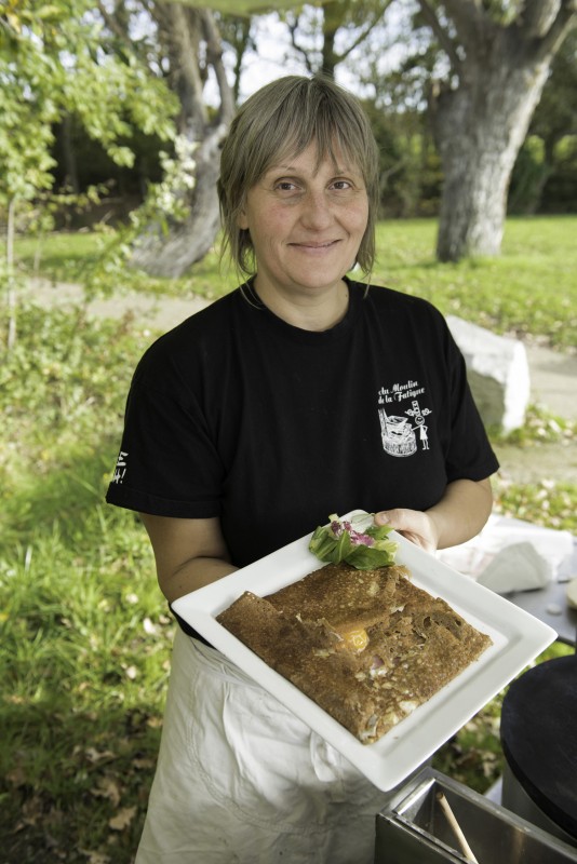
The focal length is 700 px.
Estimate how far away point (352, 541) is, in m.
1.58
